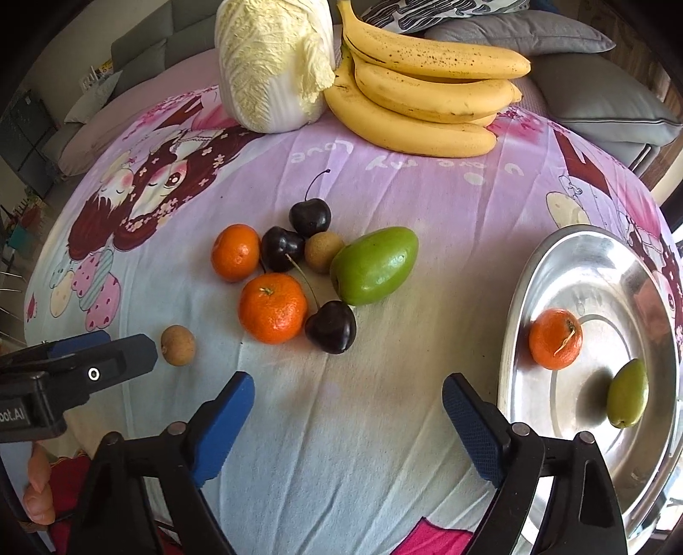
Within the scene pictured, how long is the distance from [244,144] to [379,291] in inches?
8.82

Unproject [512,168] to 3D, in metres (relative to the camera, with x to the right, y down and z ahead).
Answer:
(0.161, -0.128, 0.192)

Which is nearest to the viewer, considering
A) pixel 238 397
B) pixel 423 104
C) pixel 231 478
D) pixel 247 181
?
pixel 238 397

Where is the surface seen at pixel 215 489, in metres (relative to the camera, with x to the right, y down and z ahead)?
(-0.083, 0.119, 0.118)

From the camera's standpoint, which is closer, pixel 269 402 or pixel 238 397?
pixel 238 397

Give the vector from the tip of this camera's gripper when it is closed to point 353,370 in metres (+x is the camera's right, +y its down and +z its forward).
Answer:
(0.003, 0.002, 0.014)

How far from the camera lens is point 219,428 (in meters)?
0.08

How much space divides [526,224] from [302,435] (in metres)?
0.21

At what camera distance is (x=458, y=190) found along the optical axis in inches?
7.09

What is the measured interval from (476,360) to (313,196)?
0.16 m

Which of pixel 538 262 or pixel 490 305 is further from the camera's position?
pixel 490 305

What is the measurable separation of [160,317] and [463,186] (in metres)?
0.26

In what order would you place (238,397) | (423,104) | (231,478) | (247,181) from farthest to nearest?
(247,181) > (423,104) > (231,478) > (238,397)

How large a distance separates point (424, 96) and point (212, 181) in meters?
0.21

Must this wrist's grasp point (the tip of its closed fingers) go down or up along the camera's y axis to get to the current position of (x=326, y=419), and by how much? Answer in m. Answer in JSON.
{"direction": "down", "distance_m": 0.028}

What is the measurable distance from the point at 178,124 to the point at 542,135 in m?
0.52

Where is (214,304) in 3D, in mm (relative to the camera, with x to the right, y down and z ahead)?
(-91, 2, 165)

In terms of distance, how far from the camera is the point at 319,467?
123mm

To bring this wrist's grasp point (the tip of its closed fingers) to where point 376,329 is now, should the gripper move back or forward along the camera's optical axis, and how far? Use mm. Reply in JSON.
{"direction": "forward", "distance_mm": 22}

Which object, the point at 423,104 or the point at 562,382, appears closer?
the point at 562,382

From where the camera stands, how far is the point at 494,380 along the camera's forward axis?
133 millimetres

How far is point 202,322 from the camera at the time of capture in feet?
0.53

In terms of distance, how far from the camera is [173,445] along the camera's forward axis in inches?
2.29

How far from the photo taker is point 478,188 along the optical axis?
0.18m

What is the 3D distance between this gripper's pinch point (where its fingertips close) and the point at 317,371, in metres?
0.02

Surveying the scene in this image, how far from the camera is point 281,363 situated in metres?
0.15

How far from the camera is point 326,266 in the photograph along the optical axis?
0.16 metres
